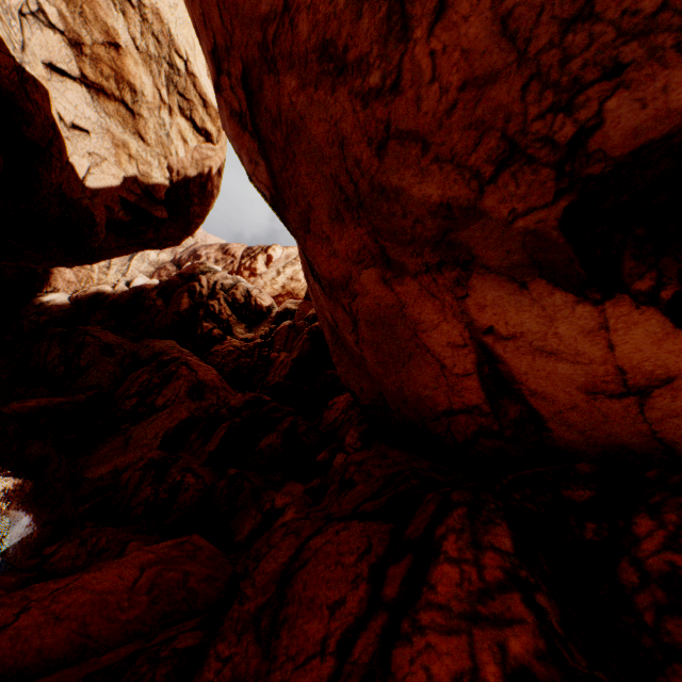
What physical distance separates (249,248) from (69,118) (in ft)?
94.8

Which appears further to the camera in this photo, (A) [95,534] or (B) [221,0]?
(A) [95,534]

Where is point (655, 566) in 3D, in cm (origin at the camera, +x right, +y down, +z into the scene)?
(345, 247, 373)

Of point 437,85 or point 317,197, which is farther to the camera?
point 317,197

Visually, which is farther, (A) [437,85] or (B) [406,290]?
(B) [406,290]

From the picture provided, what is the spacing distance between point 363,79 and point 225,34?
3.08 meters

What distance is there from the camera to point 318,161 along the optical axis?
6.25 metres

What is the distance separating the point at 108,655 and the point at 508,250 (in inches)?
397

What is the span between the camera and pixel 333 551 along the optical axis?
568 cm

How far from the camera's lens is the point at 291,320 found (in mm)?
33000

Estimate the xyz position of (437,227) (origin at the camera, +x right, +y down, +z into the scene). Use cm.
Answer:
(159, -187, 561)

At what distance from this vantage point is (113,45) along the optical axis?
51.2 feet

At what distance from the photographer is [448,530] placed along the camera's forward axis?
437 cm

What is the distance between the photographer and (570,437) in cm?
636

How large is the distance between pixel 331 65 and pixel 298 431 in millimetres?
15145

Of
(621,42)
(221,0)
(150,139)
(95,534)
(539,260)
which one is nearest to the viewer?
(621,42)

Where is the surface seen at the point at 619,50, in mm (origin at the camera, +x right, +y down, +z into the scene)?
(2785, -2902, 3408)

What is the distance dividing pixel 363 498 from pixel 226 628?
3338mm

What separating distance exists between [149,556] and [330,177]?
10791 mm

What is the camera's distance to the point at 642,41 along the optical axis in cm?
329

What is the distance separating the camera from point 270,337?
33.4 meters

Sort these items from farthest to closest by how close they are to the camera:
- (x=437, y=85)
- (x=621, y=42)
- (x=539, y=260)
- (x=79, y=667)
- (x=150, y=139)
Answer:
(x=150, y=139) → (x=79, y=667) → (x=539, y=260) → (x=437, y=85) → (x=621, y=42)

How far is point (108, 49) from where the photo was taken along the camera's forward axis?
15570 mm
